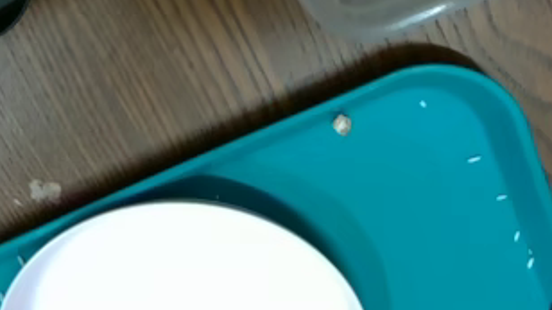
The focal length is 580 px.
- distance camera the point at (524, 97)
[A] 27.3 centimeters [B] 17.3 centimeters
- A
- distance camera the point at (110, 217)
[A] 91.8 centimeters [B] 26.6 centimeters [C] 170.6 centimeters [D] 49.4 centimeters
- B
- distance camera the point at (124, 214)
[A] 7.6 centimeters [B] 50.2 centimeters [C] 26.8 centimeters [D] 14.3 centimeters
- C
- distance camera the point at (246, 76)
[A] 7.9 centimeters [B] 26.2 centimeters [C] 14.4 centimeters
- B
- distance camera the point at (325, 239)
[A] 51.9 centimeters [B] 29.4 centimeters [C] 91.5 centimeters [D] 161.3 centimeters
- B
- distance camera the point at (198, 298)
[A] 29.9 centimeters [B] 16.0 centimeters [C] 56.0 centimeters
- A
